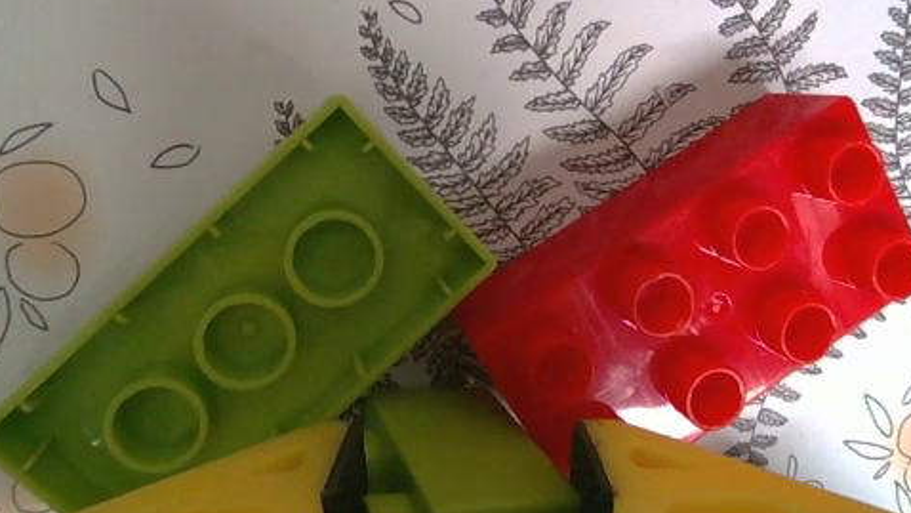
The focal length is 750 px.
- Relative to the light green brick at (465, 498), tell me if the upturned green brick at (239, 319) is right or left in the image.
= left
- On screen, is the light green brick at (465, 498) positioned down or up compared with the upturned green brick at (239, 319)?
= down
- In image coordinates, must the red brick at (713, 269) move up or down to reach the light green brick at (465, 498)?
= down
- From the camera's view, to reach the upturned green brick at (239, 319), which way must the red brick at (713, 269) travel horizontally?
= left
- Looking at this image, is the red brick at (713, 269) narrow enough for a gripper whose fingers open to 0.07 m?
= Yes
